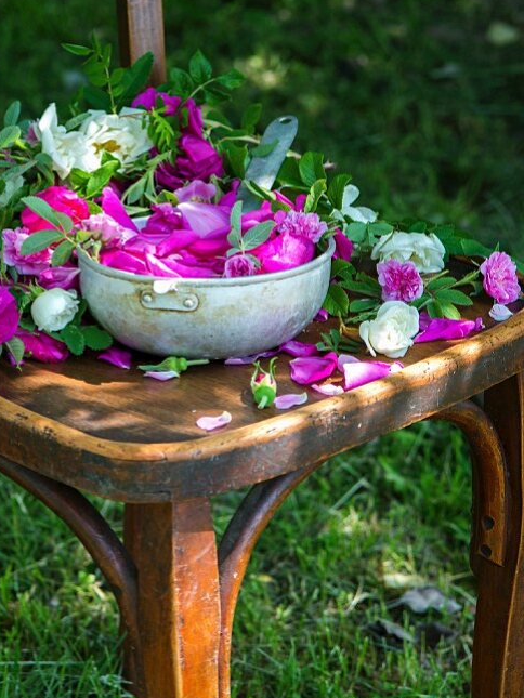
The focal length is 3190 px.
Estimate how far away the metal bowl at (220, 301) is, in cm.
218.6
